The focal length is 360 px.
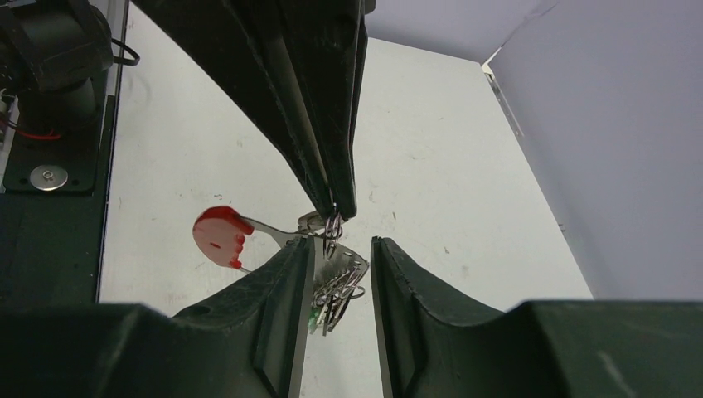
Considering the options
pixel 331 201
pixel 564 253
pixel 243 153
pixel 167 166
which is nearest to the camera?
pixel 331 201

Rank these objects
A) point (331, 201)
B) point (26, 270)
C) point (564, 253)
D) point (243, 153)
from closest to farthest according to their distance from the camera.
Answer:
point (331, 201), point (26, 270), point (243, 153), point (564, 253)

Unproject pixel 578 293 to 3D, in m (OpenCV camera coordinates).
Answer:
(0.386, 0.159, 0.600)

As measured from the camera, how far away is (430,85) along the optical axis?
716mm

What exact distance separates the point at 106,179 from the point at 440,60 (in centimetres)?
66.7

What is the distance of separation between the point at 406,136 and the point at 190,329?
593 millimetres

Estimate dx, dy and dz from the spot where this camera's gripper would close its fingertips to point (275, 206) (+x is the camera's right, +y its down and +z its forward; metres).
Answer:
(-0.087, -0.008, 0.296)

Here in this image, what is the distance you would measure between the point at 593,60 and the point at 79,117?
0.795 m

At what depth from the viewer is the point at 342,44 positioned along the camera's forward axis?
0.310 ft

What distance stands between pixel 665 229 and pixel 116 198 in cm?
75.8

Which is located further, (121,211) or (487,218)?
(487,218)

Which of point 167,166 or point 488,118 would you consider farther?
point 488,118

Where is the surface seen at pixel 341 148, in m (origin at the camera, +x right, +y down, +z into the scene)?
(-0.003, -0.016, 0.120)

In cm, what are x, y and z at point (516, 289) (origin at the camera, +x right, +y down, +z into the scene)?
(25.4, 13.9, 54.4)

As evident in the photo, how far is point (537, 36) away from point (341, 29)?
828 mm

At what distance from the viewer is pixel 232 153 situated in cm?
45.6

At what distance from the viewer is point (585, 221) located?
2.186 ft

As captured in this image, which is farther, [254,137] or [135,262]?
[254,137]

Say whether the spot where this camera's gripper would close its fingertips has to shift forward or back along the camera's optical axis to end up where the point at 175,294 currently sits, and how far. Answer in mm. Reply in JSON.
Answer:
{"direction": "forward", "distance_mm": 203}

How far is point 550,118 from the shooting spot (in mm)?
730

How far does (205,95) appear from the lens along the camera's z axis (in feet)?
1.589

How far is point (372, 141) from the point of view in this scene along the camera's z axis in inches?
22.53

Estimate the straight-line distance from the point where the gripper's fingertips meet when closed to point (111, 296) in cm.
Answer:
29.1

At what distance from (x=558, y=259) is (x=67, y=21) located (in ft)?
2.373

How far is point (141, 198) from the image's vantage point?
38.4 centimetres

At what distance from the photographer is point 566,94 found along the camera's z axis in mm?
697

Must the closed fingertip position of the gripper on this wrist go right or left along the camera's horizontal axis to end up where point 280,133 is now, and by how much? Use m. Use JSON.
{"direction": "left", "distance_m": 0.019}
